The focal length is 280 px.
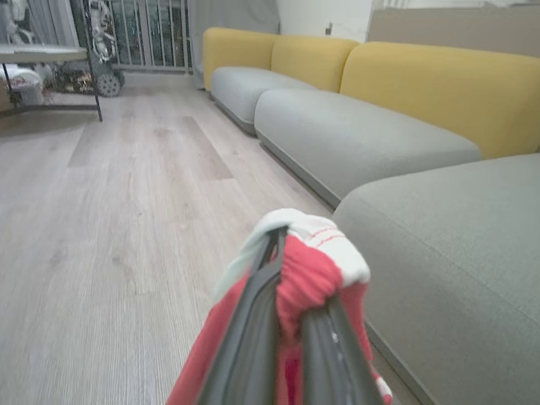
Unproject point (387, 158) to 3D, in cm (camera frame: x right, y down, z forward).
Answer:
(36.3, -13.8, 81.9)

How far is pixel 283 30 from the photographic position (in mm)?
2945

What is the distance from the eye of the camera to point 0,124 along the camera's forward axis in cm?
178.6

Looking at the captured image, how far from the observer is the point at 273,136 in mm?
1470

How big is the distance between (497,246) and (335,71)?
166.9 centimetres

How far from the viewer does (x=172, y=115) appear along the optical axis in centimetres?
218.1

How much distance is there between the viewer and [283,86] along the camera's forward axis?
171.1 centimetres

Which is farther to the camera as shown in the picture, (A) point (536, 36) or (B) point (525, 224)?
(A) point (536, 36)

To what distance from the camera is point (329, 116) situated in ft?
3.651

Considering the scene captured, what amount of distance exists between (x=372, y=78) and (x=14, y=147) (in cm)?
197.7

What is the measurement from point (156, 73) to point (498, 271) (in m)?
3.769

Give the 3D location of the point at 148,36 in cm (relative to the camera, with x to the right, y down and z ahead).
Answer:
(-137.1, -187.4, 310.6)

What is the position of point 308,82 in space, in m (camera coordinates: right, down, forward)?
(0.293, -0.925, 2.057)

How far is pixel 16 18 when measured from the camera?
2177 mm

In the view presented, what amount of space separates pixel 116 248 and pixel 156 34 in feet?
10.296

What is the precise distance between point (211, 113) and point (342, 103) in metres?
1.337

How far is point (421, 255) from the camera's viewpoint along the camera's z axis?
439 mm

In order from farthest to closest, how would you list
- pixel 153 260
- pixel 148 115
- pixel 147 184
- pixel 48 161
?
1. pixel 148 115
2. pixel 48 161
3. pixel 147 184
4. pixel 153 260

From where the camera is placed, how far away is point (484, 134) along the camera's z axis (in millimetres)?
984

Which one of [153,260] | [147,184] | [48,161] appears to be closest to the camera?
[153,260]

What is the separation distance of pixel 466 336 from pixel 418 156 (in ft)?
2.012

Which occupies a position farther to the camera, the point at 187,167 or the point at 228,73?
the point at 228,73

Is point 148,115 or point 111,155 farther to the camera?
point 148,115
